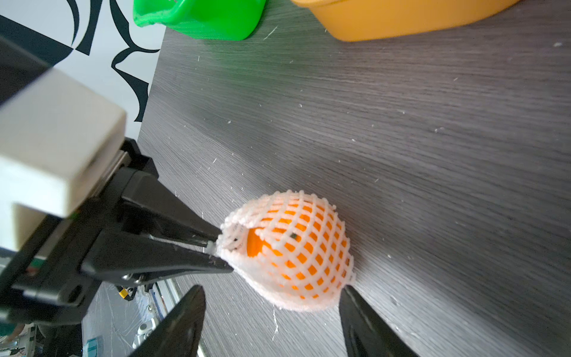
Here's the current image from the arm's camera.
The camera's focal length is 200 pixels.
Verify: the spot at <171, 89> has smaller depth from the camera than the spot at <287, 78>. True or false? false
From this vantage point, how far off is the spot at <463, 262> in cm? roughly 11.5 centimetres
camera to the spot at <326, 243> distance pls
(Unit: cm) roughly 12.1 centimetres
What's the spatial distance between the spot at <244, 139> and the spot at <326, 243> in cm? roughly 17.8 centimetres
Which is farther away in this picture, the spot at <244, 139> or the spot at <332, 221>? the spot at <244, 139>
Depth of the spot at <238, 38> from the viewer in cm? roughly 27.0 centimetres
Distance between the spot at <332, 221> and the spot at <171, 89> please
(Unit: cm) roughly 47.6 centimetres
